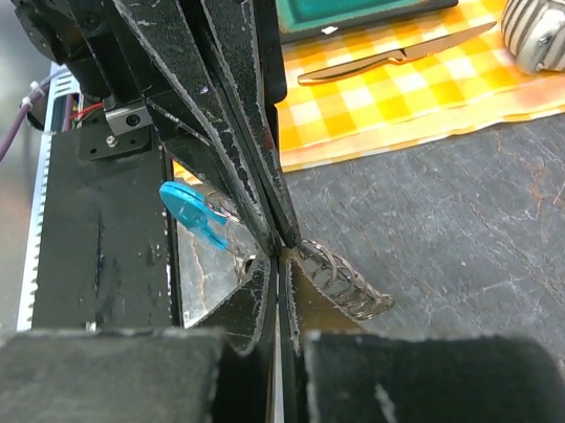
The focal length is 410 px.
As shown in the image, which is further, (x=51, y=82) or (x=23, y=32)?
(x=23, y=32)

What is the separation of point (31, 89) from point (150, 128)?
6.82 inches

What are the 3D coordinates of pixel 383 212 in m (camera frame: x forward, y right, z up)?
(0.337, 0.083, 0.000)

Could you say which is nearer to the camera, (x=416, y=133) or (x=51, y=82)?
(x=416, y=133)

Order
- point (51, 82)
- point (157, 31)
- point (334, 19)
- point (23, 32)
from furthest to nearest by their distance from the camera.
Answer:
1. point (23, 32)
2. point (51, 82)
3. point (334, 19)
4. point (157, 31)

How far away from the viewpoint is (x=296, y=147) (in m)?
0.37

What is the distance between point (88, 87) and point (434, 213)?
350mm

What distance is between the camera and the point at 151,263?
0.34m

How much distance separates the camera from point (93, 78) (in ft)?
1.30

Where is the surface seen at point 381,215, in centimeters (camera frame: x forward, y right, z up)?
(33.6, 8.1, -0.3)

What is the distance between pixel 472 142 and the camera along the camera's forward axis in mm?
357

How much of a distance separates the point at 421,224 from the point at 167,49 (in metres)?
0.26

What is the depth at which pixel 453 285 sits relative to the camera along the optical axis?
30.2cm

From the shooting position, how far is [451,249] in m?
0.32

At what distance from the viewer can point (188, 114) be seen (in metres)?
0.15

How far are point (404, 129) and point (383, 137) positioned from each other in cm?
2.1

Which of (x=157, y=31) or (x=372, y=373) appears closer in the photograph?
(x=372, y=373)

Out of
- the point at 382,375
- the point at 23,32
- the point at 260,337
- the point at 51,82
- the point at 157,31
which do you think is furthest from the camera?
the point at 23,32

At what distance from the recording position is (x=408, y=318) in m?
0.29

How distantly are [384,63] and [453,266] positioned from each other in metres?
0.22

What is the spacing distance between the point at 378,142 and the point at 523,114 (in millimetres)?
132

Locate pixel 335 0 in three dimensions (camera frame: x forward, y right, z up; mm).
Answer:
(452, 60, 238)

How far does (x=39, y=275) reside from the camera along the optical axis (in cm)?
34.6
